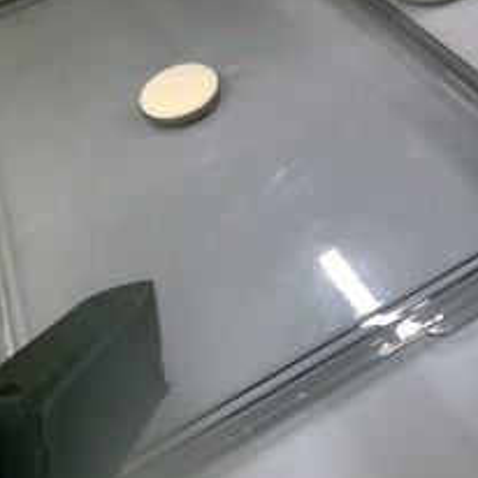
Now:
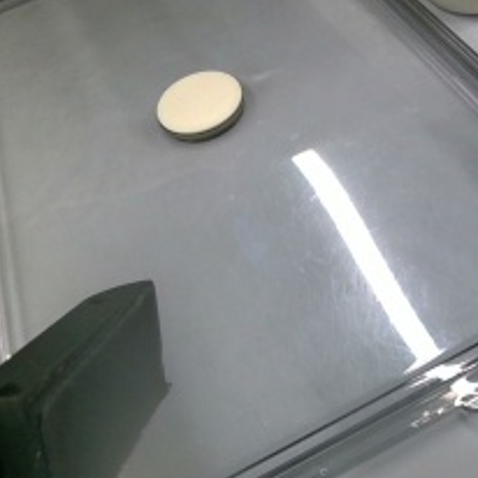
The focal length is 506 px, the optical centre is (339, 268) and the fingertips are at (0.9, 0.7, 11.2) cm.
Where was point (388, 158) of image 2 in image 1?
[354, 130]
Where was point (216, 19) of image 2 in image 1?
[194, 16]
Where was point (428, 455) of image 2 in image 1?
[399, 378]
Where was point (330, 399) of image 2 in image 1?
[308, 335]
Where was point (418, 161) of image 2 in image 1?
[381, 130]
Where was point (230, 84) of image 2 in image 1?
[207, 73]
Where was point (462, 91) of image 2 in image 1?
[420, 69]
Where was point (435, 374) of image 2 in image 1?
[399, 308]
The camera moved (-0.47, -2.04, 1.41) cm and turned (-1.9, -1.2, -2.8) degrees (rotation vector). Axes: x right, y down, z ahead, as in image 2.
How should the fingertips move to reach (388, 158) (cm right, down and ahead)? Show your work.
In image 1: (354, 130)
Lens distortion: small
Corrected for the turn = (354, 130) rotated by (1.9, 1.2, 2.8) degrees = (372, 113)
Shift in y = 113 - 158 = -45 px
Pixels from centre = 113 - 268 = -155 px
Depth = (focal length · move down - pixels from centre · move ahead) / shift = (506 · (-2.04) - (-155) · 1.41) / (-45) = (-1032.24 - (-218.55)) / (-45) = -813.69 / (-45) = 18.1 cm
Right of the camera = (x - centre x) · depth / focal length = (388 - 339) · 18.1 / 506 = 1.8 cm
Down from the camera = (y - centre y) · depth / focal length = (158 - 268) · 18.1 / 506 = -3.9 cm
Offset = (right, down, depth) - fingertips = (1.8, -3.9, 18.1) - (0.9, 0.7, 11.2) = (0.9, -4.6, 6.9) cm
Would closing now pinch that exact spot? no
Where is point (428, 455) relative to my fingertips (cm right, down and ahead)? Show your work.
In image 1: (399, 378)
Lens distortion: small
Corrected for the turn = (399, 378) rotated by (1.9, 1.2, 2.8) degrees = (404, 364)
Shift in y = 364 - 455 = -91 px
Pixels from centre = 364 - 268 = 96 px
Depth = (focal length · move down - pixels from centre · move ahead) / shift = (506 · (-2.04) - 96 · 1.41) / (-91) = (-1032.24 - 135.36) / (-91) = -1167.6 / (-91) = 12.8 cm
Right of the camera = (x - centre x) · depth / focal length = (428 - 339) · 12.8 / 506 = 2.3 cm
Down from the camera = (y - centre y) · depth / focal length = (455 - 268) · 12.8 / 506 = 4.7 cm
Offset = (right, down, depth) - fingertips = (2.3, 4.7, 12.8) - (0.9, 0.7, 11.2) = (1.4, 4.0, 1.6) cm
Would closing now pinch that exact spot? no
